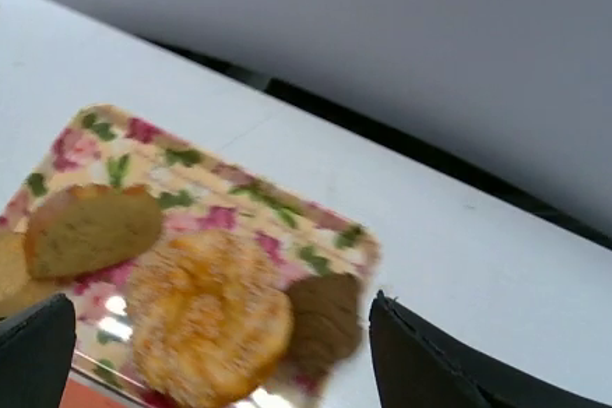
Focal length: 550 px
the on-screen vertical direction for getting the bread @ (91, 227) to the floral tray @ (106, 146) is up
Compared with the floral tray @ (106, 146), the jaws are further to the right in the image.
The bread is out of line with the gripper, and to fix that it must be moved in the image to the right.
